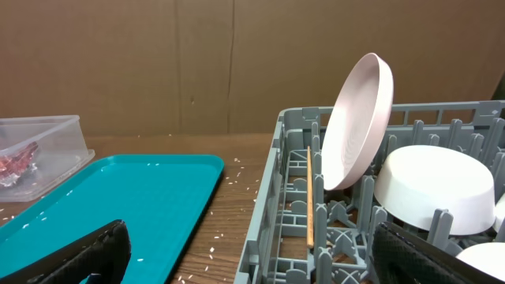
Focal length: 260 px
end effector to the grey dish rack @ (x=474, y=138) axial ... 27 centimeters
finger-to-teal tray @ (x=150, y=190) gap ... 40 centimeters
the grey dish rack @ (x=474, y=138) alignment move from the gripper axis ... Right: 33 centimeters and down: 8 centimeters
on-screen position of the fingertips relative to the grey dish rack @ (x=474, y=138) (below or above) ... Below
